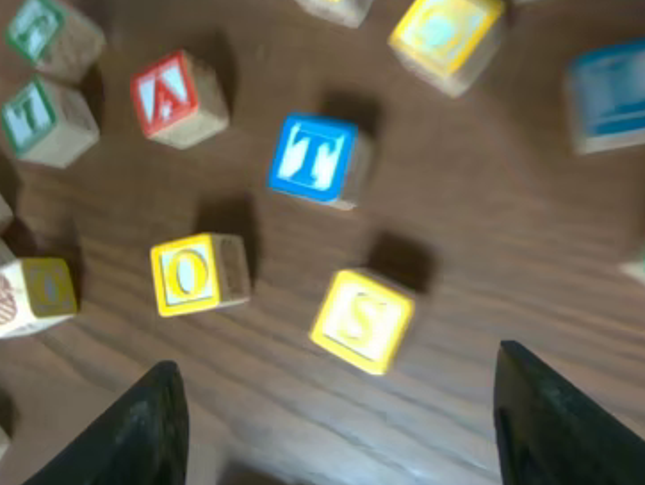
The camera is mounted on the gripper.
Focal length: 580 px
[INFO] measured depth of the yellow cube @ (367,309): 21.4 cm.
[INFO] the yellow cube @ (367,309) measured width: 3.1 cm.
